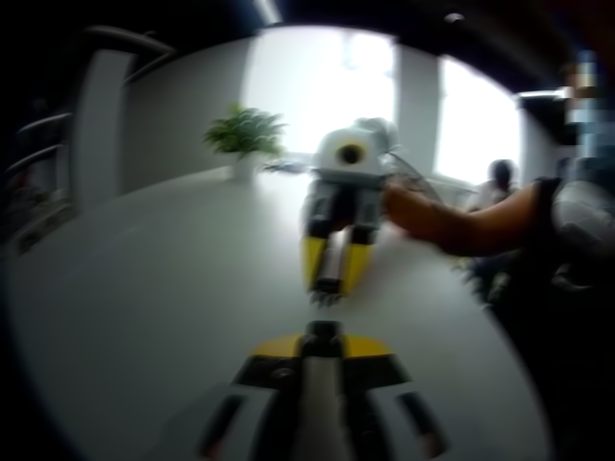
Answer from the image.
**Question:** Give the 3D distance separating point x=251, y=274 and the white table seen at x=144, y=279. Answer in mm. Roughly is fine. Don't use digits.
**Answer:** one hundred forty millimetres

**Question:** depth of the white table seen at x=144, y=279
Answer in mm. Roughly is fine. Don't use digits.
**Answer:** one hundred seventy-seven millimetres

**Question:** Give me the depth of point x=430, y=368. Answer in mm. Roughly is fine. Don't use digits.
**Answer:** one hundred seventeen millimetres

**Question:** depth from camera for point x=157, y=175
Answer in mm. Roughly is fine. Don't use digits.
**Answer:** two thousand seventy-four millimetres

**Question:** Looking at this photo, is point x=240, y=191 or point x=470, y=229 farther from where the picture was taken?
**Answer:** point x=240, y=191

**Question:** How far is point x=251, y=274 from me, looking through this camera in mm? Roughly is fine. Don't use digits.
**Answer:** two hundred eighteen millimetres

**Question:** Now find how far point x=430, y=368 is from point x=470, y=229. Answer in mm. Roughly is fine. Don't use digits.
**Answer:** two hundred ninety-six millimetres

